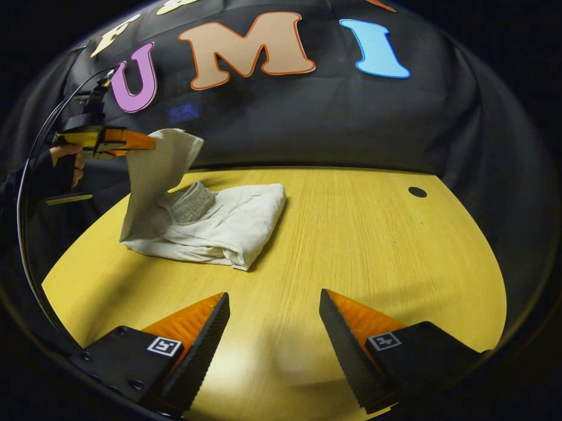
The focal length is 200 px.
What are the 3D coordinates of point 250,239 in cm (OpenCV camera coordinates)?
(-4.7, 5.1, 29.3)

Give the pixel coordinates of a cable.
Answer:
(20, 205)

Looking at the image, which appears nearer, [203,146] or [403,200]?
[403,200]

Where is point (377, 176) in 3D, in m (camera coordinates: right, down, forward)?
(0.290, -0.117, 0.517)

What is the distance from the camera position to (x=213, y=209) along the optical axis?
0.413 m

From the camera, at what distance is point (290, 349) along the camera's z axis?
177 mm

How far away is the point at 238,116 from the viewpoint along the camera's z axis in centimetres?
50.2

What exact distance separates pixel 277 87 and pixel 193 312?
565 millimetres

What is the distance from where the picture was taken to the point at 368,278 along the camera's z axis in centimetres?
25.3

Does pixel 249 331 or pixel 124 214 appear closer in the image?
pixel 249 331

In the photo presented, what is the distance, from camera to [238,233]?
298mm

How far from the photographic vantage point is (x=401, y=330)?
2.76 inches

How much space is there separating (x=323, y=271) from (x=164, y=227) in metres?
0.321

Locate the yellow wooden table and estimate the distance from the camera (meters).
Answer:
(366, 235), 0.328 meters

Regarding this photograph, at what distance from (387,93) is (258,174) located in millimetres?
489

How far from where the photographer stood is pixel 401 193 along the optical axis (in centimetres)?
43.0

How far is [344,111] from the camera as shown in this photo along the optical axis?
446 millimetres

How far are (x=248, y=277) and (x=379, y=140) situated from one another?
53.2cm

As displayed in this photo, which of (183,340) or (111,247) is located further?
(111,247)
